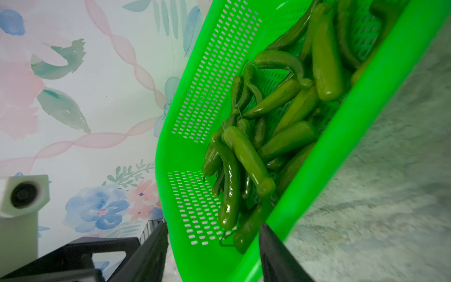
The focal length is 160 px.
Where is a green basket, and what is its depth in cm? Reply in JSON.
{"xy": [243, 25], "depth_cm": 27.3}
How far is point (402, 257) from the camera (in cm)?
11.6
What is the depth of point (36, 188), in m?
0.148
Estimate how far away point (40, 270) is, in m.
0.132
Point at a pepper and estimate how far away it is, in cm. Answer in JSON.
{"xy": [238, 143], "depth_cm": 16.9}
